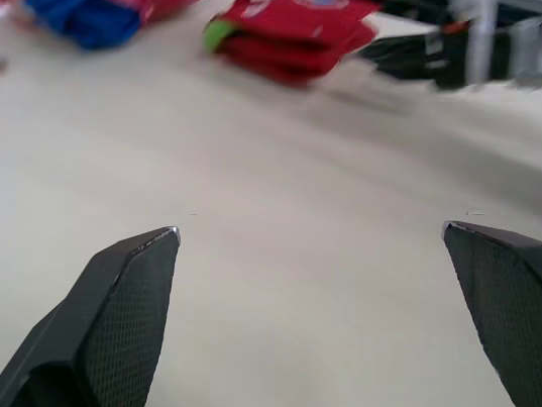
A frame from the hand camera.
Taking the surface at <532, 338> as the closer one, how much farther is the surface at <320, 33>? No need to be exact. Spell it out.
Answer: thirty-three centimetres
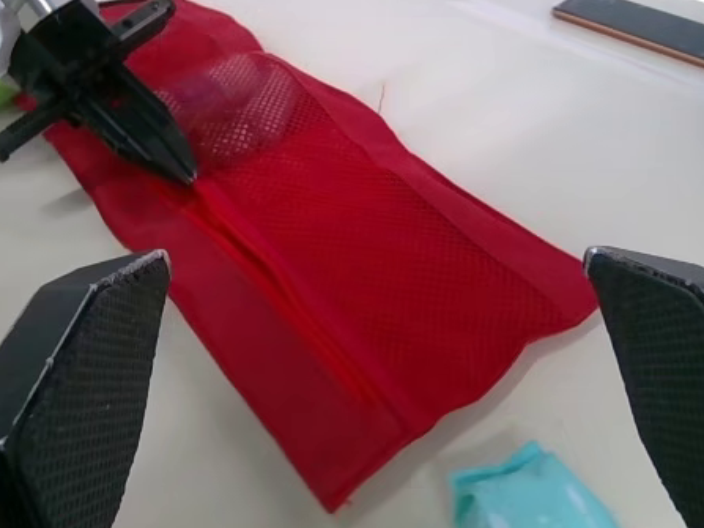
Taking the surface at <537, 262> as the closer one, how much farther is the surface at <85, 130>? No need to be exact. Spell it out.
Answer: six centimetres
